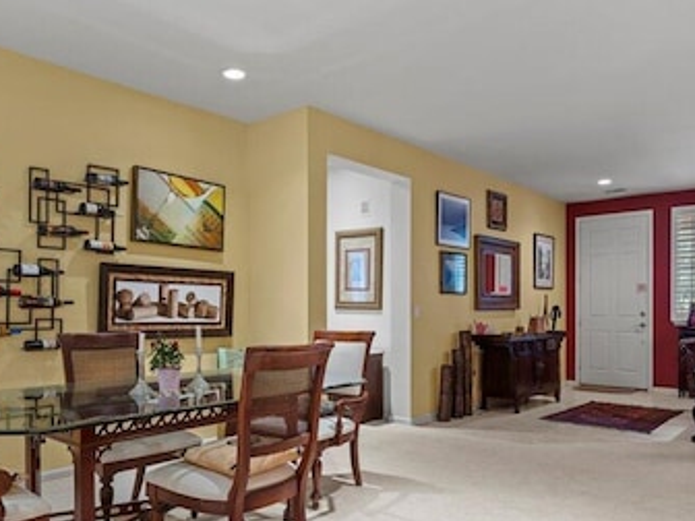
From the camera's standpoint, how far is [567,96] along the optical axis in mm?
4532

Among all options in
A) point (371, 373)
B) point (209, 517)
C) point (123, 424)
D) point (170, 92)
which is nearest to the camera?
point (123, 424)

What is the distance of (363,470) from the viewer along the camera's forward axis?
4.07 m

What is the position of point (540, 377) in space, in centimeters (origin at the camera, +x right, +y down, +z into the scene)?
(218, 134, 673)

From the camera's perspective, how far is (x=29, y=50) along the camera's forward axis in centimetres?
372

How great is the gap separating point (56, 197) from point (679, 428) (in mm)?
5500

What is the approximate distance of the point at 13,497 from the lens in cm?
204

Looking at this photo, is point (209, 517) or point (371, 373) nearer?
point (209, 517)

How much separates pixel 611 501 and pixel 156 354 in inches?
106

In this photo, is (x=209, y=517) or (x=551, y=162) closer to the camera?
(x=209, y=517)

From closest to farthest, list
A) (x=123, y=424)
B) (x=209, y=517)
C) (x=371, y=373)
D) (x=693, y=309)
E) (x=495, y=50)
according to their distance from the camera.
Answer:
(x=123, y=424) → (x=209, y=517) → (x=495, y=50) → (x=371, y=373) → (x=693, y=309)

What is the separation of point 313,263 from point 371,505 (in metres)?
1.94

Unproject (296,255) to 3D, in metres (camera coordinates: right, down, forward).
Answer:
(-0.40, -0.03, 4.68)

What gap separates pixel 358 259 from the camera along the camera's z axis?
637cm

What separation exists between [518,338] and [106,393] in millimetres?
4725

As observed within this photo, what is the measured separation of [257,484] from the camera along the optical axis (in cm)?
231

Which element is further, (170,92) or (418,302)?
(418,302)

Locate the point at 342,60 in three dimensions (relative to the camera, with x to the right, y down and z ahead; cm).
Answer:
(-4, -124, 388)

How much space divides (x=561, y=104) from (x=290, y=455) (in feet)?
11.6

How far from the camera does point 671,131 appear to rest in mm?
5343

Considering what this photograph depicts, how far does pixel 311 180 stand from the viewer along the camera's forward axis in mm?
4682

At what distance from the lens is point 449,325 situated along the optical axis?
20.8 feet

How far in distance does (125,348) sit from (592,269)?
7135 mm
